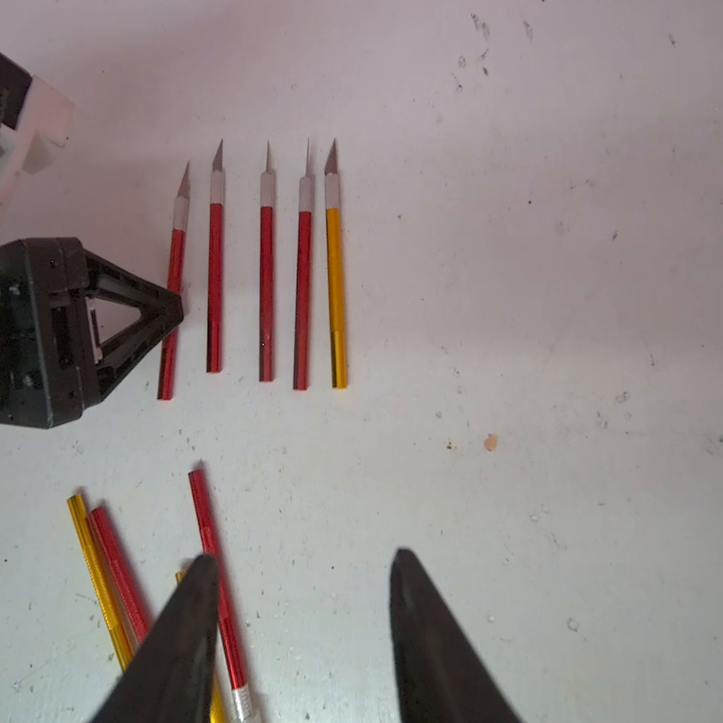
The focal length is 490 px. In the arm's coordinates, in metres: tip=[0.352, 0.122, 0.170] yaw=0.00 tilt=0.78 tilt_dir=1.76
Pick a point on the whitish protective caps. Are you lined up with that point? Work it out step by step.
Whitish protective caps: at (248, 703)
Spot straight below the gripper: (369, 508)
Error right in the picture ≈ -0.060 m
Error up in the picture ≈ -0.083 m
Picture right, in the arm's axes = (cos(yaw), sin(yaw)) = (cos(0.00), sin(0.00)) = (1.000, 0.000)
Picture up, in the arm's axes = (-sin(yaw), cos(yaw)) = (0.000, 1.000)
Move = error right * picture right + error up * picture up = -0.060 * (1.000, 0.000) + (-0.083) * (0.000, 1.000) = (-0.060, -0.083) m
Goal = tip + move = (0.352, 0.122) + (-0.060, -0.083) = (0.292, 0.039) m
Distance to move = sqrt((-0.060)^2 + (-0.083)^2) = 0.102 m
Lined up (within 0.02 m)? 0.102 >= 0.02, so no
